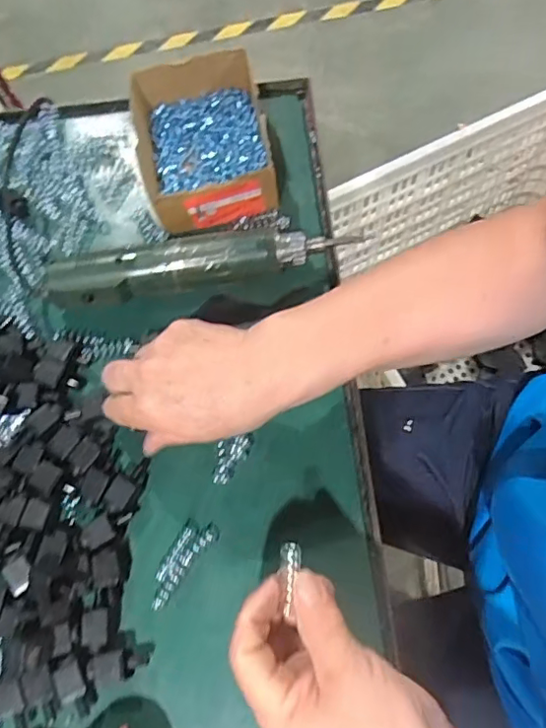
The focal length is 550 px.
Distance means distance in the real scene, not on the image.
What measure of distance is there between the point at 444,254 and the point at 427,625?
351 mm

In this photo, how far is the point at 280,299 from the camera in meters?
0.460

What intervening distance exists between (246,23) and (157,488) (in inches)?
71.40

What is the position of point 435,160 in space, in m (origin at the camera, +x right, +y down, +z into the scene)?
(0.286, -0.359, 0.978)

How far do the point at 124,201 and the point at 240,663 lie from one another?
1.264ft

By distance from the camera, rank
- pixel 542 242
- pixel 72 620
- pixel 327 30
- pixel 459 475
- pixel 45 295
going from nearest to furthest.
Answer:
pixel 542 242 → pixel 72 620 → pixel 45 295 → pixel 459 475 → pixel 327 30

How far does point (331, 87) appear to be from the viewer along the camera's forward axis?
166.2 cm

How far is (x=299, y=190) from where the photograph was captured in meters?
0.485

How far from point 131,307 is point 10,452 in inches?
5.55

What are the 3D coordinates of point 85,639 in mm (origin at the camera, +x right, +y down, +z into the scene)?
(-123, 180, 363)

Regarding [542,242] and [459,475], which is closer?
[542,242]

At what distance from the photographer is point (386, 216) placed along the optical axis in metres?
1.081

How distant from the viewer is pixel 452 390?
0.527 m

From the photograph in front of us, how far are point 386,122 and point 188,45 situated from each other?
0.679 metres

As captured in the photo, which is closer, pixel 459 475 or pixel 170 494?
pixel 170 494

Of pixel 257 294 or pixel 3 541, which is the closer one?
pixel 3 541

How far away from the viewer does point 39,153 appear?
51.4 cm

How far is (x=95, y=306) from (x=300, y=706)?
0.312 meters

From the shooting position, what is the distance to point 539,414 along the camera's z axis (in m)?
0.470

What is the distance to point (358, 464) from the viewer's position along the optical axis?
1.321 ft

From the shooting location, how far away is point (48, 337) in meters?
0.455

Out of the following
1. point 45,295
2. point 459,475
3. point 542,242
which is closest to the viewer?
point 542,242

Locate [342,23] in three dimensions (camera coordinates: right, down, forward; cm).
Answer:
(21.7, -106.5, 173.6)
